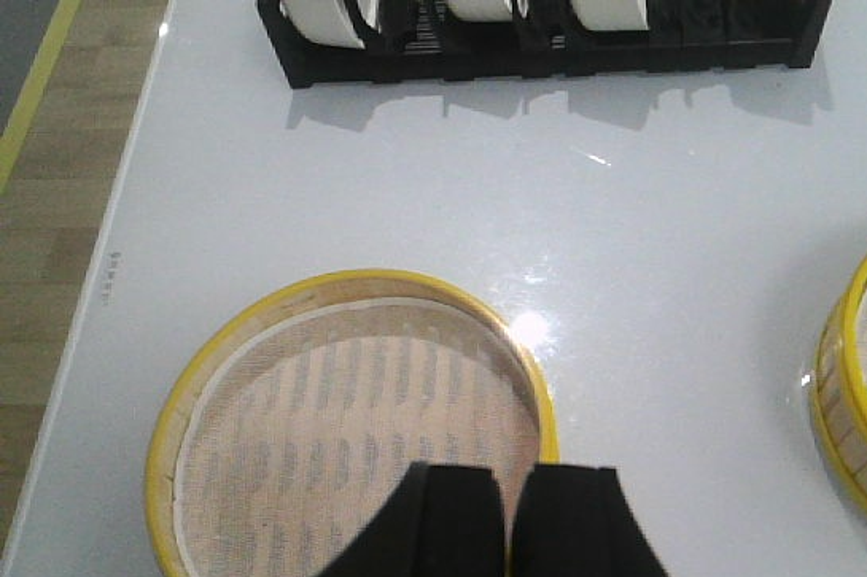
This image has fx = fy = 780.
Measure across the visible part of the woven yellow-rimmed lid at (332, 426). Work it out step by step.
Real size ≈ 21.8 cm
Edges: (148, 511), (517, 343)
Apparent size = √((517 − 148)² + (511 − 343)²) = 405 px
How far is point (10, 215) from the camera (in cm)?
164.5
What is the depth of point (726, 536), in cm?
44.0
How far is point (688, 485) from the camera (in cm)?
45.6
